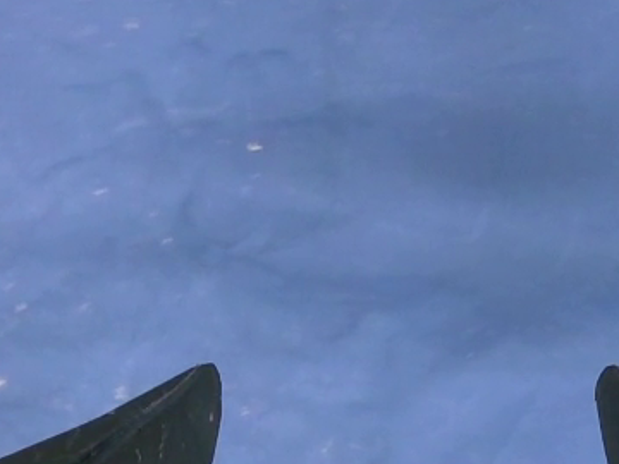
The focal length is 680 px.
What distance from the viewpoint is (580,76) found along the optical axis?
7.71 inches

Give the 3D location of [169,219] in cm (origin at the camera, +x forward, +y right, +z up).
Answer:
(24.4, -4.7, 0.4)

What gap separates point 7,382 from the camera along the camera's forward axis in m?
0.31

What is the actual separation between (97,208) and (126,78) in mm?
47

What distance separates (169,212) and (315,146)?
0.06m

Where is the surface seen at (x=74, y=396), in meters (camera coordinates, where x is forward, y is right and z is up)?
(0.302, -0.100, -0.071)

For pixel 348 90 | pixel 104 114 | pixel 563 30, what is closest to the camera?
pixel 563 30

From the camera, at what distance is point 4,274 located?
275 millimetres

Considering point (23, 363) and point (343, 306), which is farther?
point (23, 363)

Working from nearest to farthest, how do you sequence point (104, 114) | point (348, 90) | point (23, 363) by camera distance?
point (348, 90) → point (104, 114) → point (23, 363)

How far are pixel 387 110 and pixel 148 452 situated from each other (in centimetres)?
13.6

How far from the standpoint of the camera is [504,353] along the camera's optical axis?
0.24 m

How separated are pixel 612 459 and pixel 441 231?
0.352 feet

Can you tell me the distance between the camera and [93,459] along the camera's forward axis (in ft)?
0.31

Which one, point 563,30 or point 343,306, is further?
point 343,306

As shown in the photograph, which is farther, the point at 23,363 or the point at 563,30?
the point at 23,363

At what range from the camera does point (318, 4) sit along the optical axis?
0.21m

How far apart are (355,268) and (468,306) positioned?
0.138 feet

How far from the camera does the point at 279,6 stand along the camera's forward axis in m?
0.21

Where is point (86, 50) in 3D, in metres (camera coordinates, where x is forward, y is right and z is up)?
(0.234, -0.069, 0.057)

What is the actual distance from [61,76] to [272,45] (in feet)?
0.24

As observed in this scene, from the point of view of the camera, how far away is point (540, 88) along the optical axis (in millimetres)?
200

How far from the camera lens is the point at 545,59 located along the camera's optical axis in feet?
0.65
